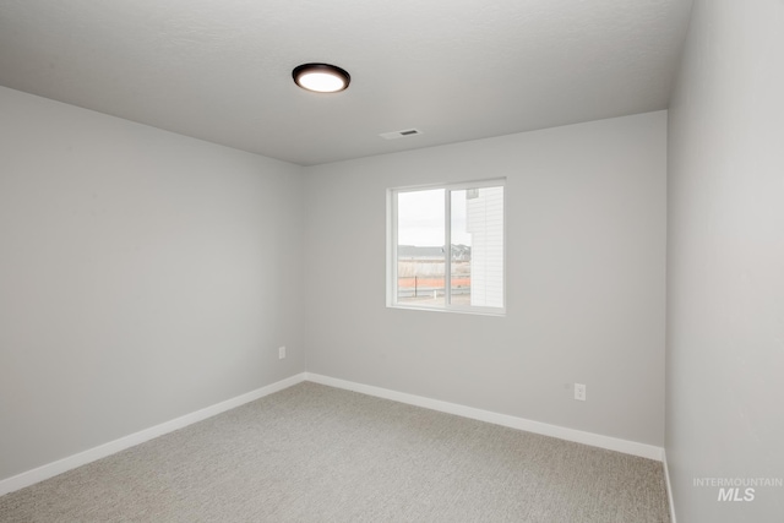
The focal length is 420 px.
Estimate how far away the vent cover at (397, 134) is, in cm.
343.5
